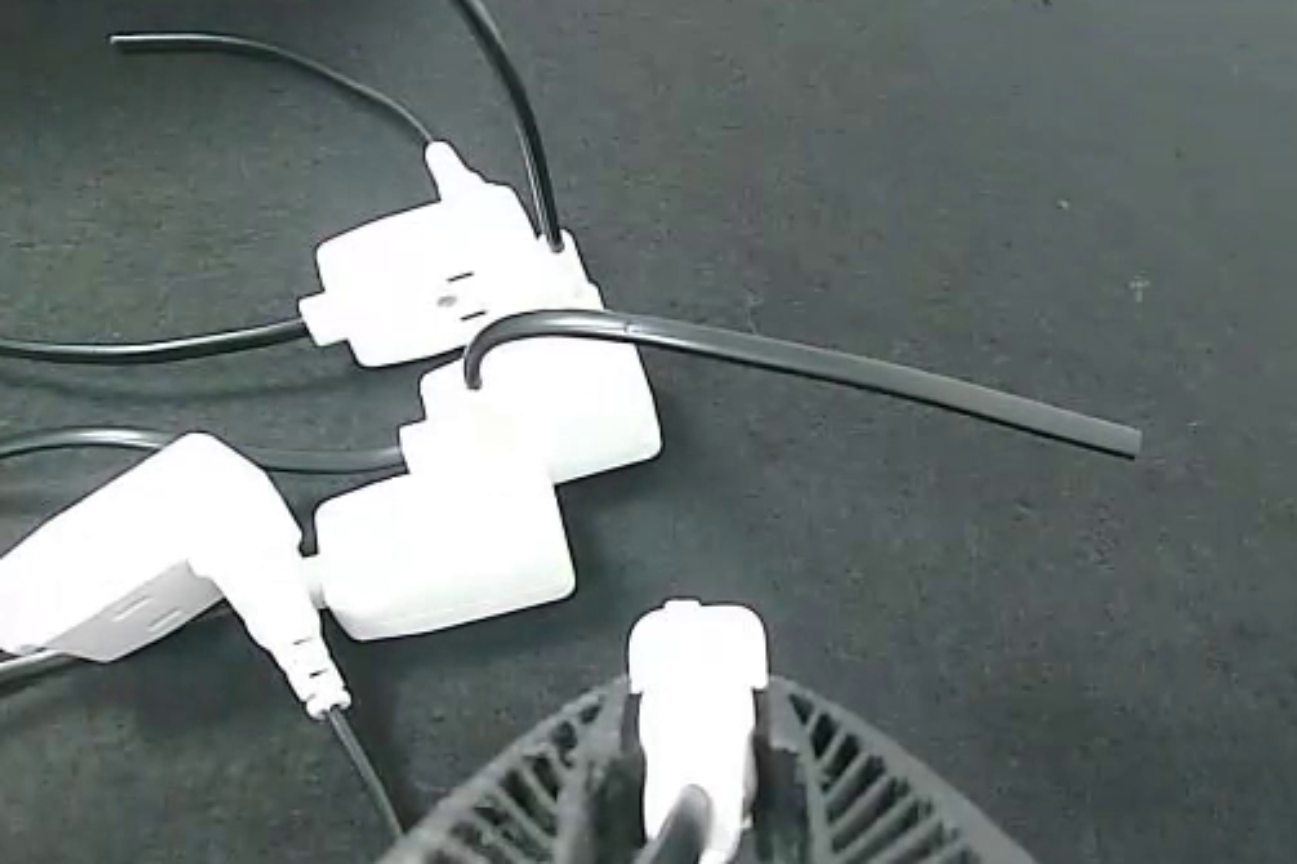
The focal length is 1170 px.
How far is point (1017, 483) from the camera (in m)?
0.27
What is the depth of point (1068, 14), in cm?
35.1
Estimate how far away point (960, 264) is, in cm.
29.9
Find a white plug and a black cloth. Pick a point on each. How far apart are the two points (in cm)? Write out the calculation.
White plug: pixel (424, 277), depth ≈ 26.7 cm
Black cloth: pixel (1282, 682), depth ≈ 24.0 cm
Difference in the image plane ≈ 20.4 cm
Depth difference = 26.7 - 24.0 = 2.7 cm
Distance = sqrt(difference in the image plane^2 + depth difference^2) = sqrt(20.4^2 + 2.7^2) = 20.6 cm
